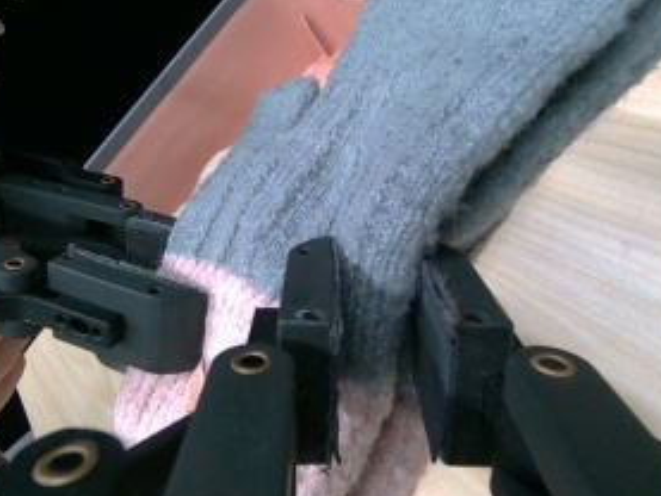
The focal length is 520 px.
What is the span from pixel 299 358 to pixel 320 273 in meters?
0.018

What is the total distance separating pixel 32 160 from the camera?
0.188 meters

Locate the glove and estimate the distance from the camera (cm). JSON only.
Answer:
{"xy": [435, 134], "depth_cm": 9.5}

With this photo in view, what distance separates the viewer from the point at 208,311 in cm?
12.2

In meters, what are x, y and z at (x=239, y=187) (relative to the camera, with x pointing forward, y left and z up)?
(0.126, 0.022, 0.015)

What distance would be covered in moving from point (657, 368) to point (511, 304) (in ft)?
0.206

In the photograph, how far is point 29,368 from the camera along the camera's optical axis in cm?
43.6

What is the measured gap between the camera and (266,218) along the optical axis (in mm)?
117

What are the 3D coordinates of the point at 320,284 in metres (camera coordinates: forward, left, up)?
(0.082, 0.002, -0.006)

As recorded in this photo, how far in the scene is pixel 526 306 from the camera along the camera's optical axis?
0.793ft

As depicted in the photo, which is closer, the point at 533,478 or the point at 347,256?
the point at 533,478

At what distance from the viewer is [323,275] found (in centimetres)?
8.5

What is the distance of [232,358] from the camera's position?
2.68 inches

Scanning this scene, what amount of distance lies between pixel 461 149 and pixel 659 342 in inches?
6.60

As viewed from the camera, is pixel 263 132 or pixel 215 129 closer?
pixel 263 132

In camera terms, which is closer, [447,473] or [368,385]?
[368,385]

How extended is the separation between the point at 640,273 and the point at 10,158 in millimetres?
256

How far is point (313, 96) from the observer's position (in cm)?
14.7
